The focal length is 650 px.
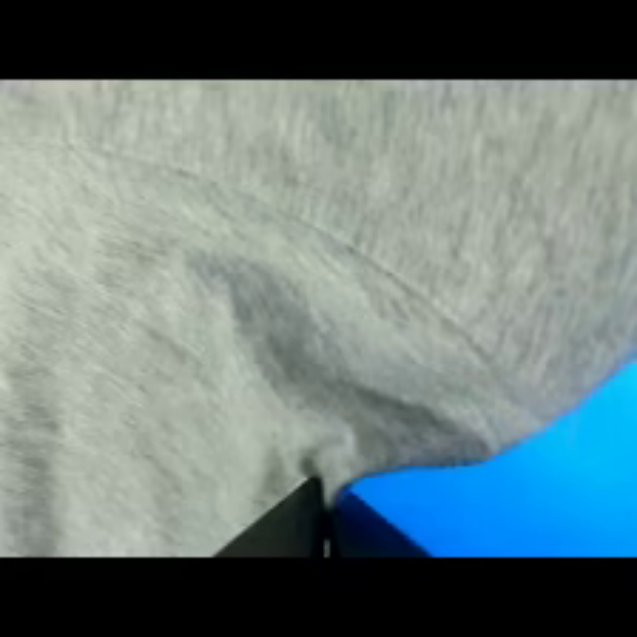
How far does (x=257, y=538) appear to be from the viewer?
0.12 metres

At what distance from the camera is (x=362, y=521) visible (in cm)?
13.1

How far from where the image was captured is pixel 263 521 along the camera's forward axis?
0.430 feet

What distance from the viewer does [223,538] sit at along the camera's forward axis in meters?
0.19
